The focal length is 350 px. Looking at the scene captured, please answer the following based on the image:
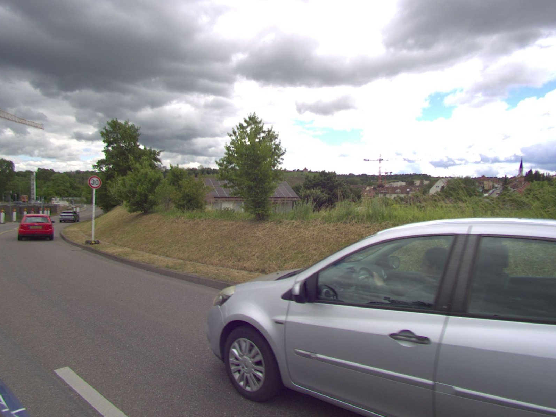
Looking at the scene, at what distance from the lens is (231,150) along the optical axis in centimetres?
1415

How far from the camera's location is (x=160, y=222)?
16284 mm

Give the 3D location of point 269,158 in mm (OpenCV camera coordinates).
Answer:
(-291, -1573, 11209)

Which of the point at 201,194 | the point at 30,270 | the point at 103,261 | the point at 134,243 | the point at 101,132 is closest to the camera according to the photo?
the point at 30,270

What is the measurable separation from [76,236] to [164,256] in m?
12.1

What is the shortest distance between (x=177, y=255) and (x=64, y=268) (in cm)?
319

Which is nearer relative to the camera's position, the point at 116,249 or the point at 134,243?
the point at 116,249

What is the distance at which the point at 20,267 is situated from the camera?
9510mm

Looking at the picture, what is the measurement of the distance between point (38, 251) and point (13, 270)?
5270 mm

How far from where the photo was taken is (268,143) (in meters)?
13.6

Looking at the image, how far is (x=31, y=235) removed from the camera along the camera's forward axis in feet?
58.1

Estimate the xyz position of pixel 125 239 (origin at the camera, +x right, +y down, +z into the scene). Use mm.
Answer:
(-7202, 1409, 16111)

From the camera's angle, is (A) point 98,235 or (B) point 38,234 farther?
(A) point 98,235

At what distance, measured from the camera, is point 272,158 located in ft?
37.4

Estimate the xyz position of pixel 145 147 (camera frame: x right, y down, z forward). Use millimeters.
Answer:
(-19962, -8970, 51402)

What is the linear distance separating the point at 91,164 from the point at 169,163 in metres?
29.3

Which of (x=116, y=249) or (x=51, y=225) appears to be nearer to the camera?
(x=116, y=249)

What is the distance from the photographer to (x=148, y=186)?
793 inches

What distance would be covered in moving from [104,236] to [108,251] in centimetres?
722

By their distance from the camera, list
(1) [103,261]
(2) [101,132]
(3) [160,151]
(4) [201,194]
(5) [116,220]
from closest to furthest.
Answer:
(1) [103,261]
(4) [201,194]
(5) [116,220]
(2) [101,132]
(3) [160,151]

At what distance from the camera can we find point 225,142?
14601 mm

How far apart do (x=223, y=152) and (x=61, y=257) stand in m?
7.26

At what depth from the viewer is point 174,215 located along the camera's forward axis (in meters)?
16.2
